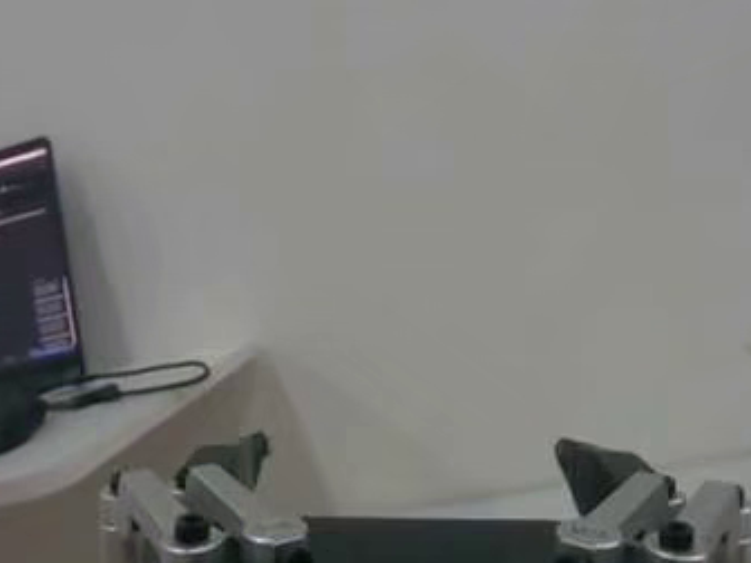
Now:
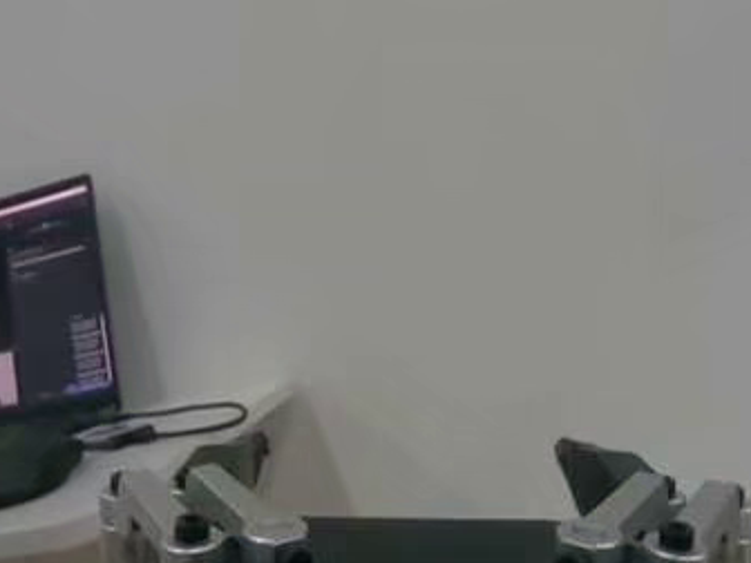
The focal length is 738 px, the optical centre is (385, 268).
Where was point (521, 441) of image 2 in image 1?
[482, 396]
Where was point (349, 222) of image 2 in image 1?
[311, 183]
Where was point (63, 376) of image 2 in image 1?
[27, 340]
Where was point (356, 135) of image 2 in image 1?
[317, 95]
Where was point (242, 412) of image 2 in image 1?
[205, 370]
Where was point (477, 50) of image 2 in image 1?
[437, 10]
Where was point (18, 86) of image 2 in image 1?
out of view
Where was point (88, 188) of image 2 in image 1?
[47, 151]
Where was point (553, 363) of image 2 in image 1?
[512, 320]
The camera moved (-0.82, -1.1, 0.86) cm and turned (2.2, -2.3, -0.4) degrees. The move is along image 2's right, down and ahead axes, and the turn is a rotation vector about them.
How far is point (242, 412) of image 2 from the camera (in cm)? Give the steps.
In image 1: (205, 370)
Lens distortion: small
With the camera's turn undone = (205, 370) rotated by (-2.2, 2.3, 0.4) degrees = (234, 397)
Disparity in y = 397 - 412 = -15 px
Pixels from centre = 397 - 268 = 129 px
Depth = (focal length * move down - pixels from centre * move ahead) / disparity = (738 * (-1.1) - 129 * 0.86) / (-15) = (-811.8 - 110.94) / (-15) = -922.74 / (-15) = 61.5 cm
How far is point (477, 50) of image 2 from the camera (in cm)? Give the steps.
In image 1: (437, 10)
Lens distortion: small
With the camera's turn undone = (437, 10) rotated by (-2.2, 2.3, 0.4) degrees = (468, 41)
Disparity in x = 468 - 477 = -9 px, too small to triangulate
Depth by eye ~ 69.9 cm
